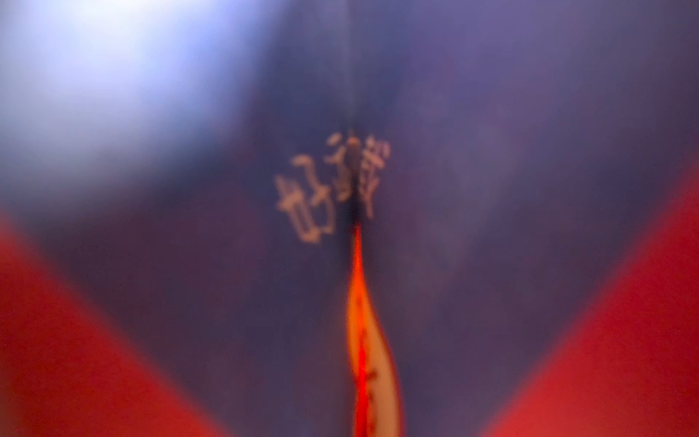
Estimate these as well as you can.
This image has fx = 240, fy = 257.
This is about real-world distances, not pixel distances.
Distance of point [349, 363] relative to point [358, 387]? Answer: 0.007 m
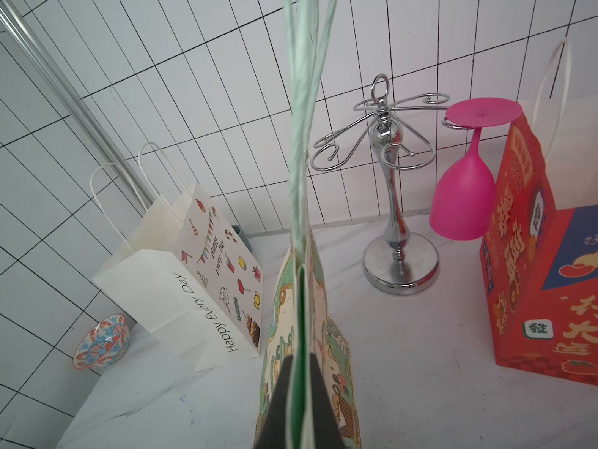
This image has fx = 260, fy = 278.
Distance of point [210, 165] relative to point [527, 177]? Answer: 0.652 m
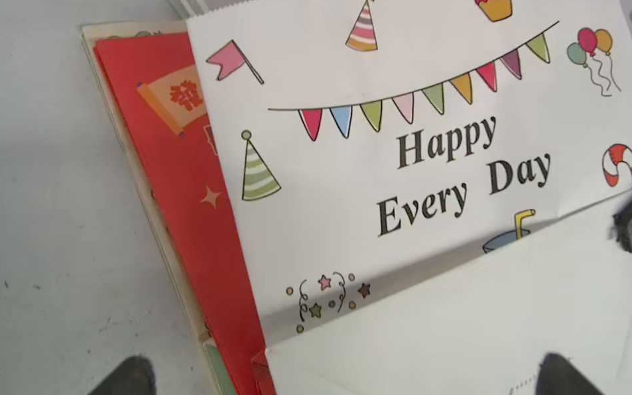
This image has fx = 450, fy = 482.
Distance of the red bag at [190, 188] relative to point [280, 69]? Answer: 0.093 m
